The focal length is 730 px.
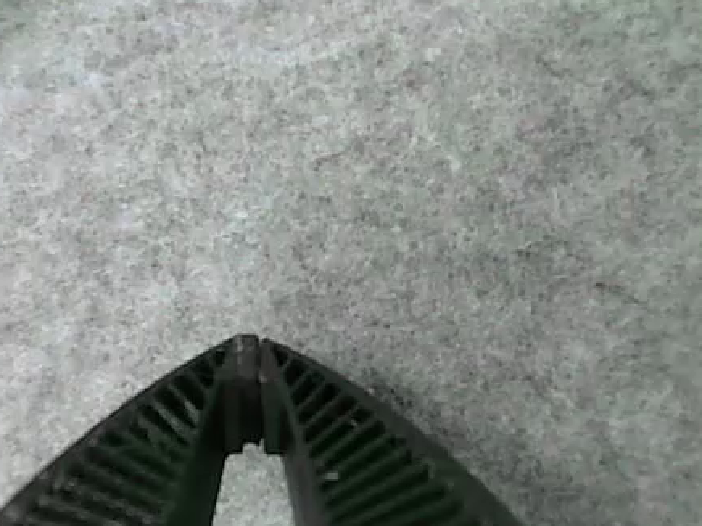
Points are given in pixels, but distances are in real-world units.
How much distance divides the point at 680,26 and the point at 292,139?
0.07 m

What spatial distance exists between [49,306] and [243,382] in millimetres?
47

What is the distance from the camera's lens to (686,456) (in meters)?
0.13

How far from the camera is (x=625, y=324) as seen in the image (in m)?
0.13

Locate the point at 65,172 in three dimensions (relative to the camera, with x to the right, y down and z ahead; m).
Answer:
(-0.056, -0.017, 0.138)

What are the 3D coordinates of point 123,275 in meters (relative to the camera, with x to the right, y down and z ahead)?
(-0.043, 0.003, 0.137)

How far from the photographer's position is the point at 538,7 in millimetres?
132

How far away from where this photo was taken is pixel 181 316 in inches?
5.35

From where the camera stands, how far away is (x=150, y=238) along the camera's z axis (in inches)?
5.38

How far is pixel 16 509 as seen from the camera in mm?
84

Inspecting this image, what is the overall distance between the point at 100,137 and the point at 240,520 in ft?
0.25

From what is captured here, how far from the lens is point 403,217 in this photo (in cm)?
13.3

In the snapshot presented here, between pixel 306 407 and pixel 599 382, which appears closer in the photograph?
pixel 306 407

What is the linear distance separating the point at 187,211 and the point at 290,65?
0.03 meters

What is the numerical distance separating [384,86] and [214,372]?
6.0 cm

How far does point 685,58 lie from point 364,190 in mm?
60

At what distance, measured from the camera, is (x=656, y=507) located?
0.13 meters

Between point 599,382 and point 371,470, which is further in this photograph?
point 599,382

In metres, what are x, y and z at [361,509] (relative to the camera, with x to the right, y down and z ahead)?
(0.001, 0.029, 0.089)

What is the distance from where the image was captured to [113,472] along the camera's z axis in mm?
94
